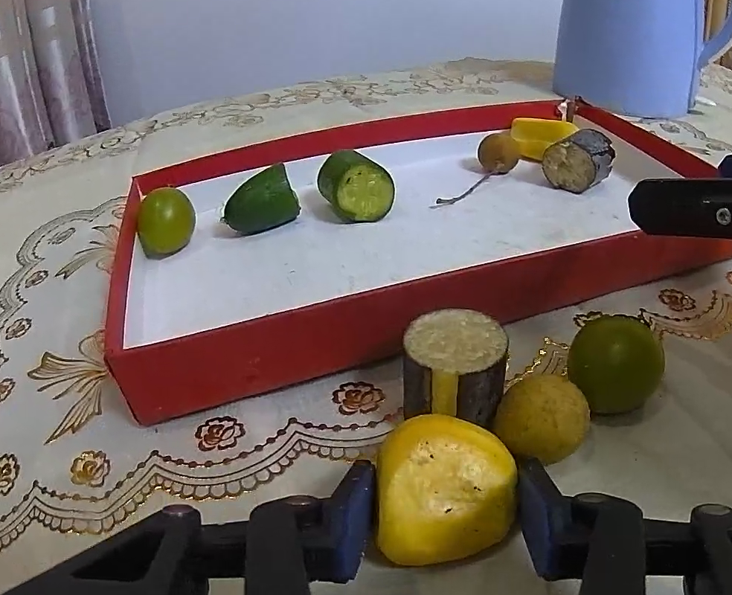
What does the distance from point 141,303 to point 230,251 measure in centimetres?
5.8

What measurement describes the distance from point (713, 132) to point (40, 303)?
1.848 ft

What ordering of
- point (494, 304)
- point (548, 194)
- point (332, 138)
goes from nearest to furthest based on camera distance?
point (494, 304) → point (548, 194) → point (332, 138)

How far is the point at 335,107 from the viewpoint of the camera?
50.7cm

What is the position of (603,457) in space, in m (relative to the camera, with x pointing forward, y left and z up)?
(0.165, -0.077, -0.052)

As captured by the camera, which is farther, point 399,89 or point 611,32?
point 399,89

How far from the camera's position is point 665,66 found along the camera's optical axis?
0.453 m

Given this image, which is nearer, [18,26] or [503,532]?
[503,532]

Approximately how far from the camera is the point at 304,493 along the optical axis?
0.552 ft

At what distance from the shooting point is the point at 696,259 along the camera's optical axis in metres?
0.241

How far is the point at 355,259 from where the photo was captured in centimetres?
27.2

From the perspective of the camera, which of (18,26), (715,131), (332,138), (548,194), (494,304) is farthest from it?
(18,26)

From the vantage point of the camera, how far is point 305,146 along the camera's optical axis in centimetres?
34.7

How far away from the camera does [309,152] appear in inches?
13.72

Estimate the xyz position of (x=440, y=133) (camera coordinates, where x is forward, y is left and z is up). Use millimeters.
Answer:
(369, -48, 113)

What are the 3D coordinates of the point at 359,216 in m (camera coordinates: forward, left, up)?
(0.298, 0.004, 0.043)

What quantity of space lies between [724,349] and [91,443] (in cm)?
26.2

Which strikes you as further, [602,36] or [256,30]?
[256,30]

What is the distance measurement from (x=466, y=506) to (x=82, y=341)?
0.657 feet

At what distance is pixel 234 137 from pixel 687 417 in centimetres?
40.6

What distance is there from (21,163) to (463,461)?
586 millimetres

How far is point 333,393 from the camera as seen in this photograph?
20.4 centimetres

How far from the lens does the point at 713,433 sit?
16.7 cm
